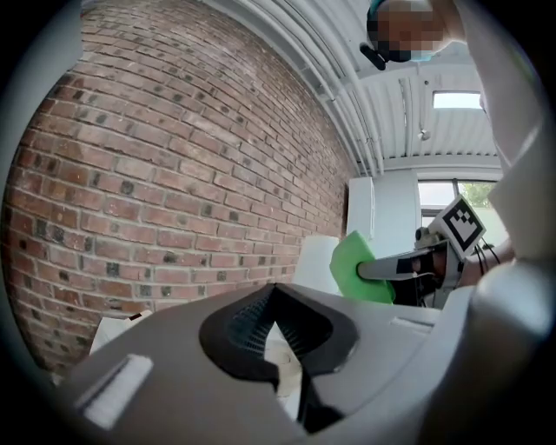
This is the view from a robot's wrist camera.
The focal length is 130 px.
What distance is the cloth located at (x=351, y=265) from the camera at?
7.0 in.
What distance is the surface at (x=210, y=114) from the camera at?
15.4 in.
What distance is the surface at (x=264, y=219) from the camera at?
23.9 in.
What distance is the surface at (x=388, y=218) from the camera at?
79.9 in.
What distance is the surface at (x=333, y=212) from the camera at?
48.6 in.
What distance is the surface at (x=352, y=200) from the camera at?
54.6 in.
